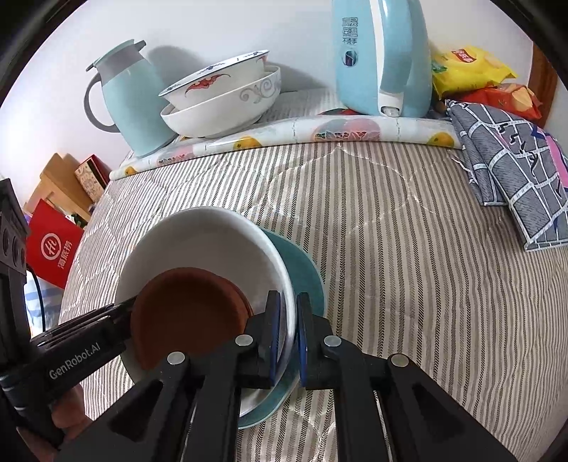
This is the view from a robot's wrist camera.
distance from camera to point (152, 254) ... 13.1 cm
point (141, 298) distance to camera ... 10.4 cm
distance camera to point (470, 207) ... 16.9 cm
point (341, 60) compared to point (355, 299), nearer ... Point (355, 299)
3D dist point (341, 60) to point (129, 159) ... 45.9 cm
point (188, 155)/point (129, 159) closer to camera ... Point (188, 155)
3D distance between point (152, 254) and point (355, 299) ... 15.2 cm
